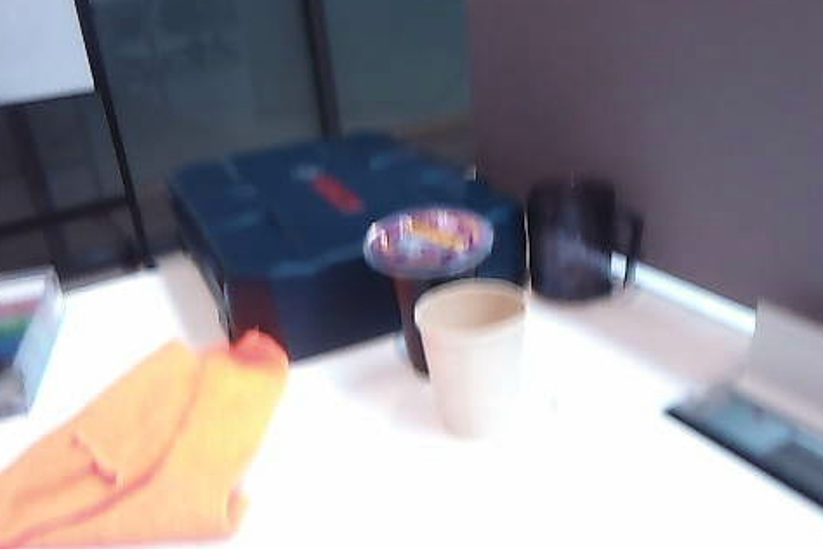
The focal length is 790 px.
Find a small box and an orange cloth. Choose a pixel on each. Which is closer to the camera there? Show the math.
Small box: at (273, 221), depth ≈ 71.7 cm
Orange cloth: at (146, 468), depth ≈ 53.0 cm
Comparison: 53.0 < 71.7
Closer to the camera: orange cloth
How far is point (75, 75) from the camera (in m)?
2.19
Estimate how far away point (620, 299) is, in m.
0.71
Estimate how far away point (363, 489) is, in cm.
50.4
